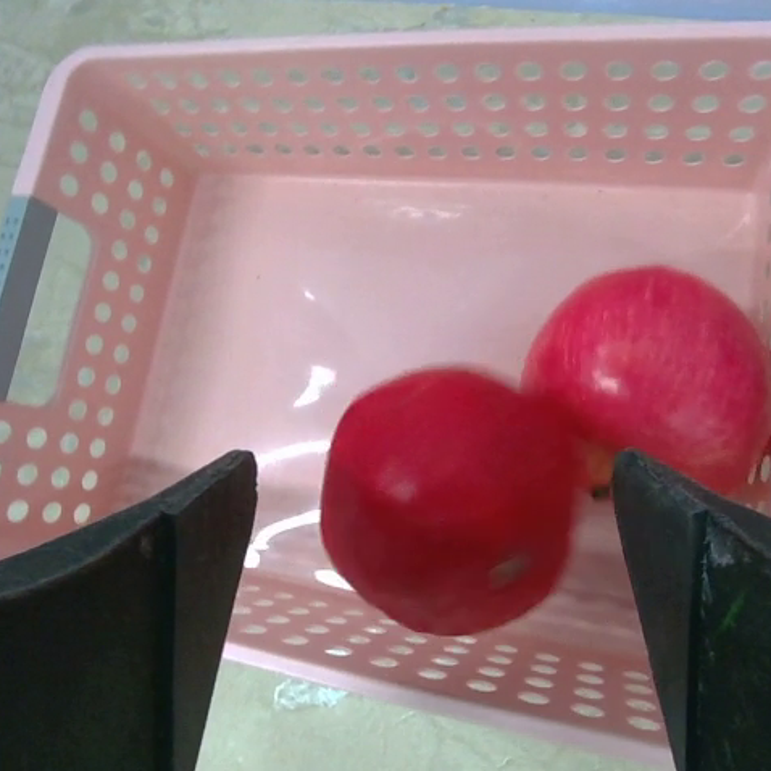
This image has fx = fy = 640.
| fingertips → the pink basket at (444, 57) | 0.148 metres. |
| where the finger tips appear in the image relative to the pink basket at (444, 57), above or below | Below. |
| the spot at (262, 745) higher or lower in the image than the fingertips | Lower. |
